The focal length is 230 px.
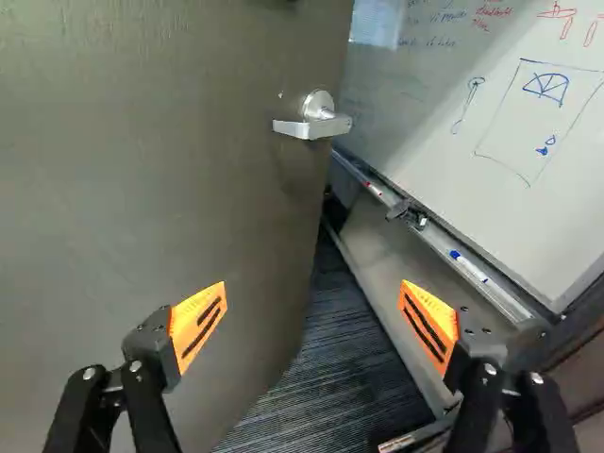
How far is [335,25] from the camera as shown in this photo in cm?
36.6

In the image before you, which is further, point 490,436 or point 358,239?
point 358,239

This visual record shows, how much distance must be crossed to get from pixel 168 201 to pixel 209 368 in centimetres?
42.5

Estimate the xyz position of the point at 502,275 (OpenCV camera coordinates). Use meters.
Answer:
(0.502, 0.103, 0.580)

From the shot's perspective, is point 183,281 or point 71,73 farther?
point 183,281

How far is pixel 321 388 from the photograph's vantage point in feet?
3.122

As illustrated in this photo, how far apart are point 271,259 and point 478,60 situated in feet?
2.468

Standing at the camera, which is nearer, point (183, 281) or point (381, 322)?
point (183, 281)

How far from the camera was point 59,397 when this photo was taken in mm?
273

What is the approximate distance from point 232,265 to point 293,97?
0.314m

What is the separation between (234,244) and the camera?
0.407 meters

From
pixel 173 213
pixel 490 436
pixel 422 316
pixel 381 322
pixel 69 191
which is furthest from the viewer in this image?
pixel 381 322

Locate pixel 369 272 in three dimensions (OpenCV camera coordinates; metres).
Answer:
(0.366, 0.228, 1.390)

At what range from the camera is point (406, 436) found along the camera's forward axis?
74.9 cm

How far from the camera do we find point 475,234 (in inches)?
25.11

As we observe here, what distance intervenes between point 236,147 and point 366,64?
1.088 meters

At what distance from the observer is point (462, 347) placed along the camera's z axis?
111 millimetres

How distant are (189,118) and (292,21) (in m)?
0.204

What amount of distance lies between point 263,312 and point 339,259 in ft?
3.572

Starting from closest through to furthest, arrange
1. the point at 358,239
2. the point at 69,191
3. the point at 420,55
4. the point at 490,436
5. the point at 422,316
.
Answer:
the point at 490,436, the point at 422,316, the point at 69,191, the point at 420,55, the point at 358,239

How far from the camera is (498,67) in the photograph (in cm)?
54.0

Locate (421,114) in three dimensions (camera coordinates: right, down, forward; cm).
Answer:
(39.2, -42.6, 78.7)

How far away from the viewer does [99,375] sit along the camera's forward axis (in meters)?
0.101
